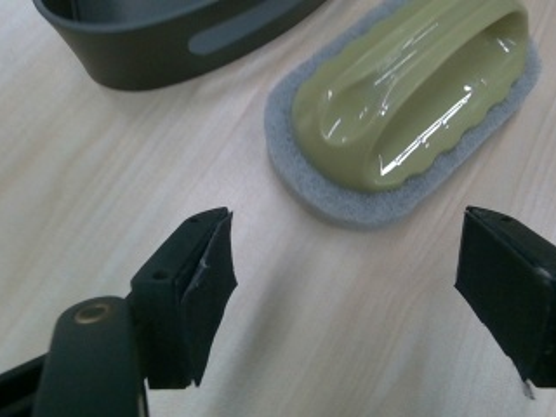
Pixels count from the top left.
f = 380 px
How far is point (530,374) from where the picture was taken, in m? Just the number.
0.070

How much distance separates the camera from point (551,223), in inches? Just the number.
6.6

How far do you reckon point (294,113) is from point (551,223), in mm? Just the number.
132

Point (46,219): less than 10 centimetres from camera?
no

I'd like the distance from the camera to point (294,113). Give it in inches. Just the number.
5.8

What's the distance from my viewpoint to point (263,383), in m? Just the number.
0.153

